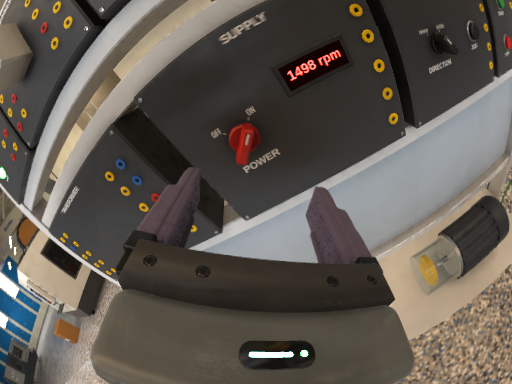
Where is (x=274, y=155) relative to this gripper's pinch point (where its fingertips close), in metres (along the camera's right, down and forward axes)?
(0.020, -0.042, 0.070)

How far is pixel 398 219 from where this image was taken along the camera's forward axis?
388mm

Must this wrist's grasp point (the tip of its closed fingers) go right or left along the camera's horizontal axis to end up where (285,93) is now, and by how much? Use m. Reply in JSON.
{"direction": "right", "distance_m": 0.028}

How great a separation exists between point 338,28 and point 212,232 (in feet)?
0.99

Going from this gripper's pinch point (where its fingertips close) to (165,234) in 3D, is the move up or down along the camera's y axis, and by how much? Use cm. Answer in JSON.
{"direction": "down", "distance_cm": 1.7}

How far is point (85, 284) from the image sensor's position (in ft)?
9.62

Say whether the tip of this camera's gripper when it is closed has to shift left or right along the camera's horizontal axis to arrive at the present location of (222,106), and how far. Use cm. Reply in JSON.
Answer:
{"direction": "left", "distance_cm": 3.3}

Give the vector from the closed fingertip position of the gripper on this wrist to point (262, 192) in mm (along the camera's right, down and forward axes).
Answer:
(8, 0, 102)

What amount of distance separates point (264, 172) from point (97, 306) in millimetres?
5222

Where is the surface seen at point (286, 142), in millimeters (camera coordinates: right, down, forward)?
(33, -54, 215)

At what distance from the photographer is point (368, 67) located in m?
0.16

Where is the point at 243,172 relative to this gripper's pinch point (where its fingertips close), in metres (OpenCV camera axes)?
(-0.015, -0.024, 0.081)

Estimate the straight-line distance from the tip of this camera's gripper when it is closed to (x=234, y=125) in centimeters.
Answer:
8.5

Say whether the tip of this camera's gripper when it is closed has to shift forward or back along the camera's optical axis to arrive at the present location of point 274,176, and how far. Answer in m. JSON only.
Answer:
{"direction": "forward", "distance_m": 0.088}

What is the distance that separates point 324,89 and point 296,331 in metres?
0.20

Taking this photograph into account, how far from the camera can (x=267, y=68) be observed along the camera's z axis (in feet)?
0.54

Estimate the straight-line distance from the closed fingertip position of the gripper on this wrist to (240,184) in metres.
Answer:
0.09

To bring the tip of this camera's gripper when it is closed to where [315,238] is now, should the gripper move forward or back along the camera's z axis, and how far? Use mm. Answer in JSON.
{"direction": "back", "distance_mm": 22}

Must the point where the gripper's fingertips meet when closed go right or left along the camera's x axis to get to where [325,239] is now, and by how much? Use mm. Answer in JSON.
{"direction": "right", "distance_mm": 43}

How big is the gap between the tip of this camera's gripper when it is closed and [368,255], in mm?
91
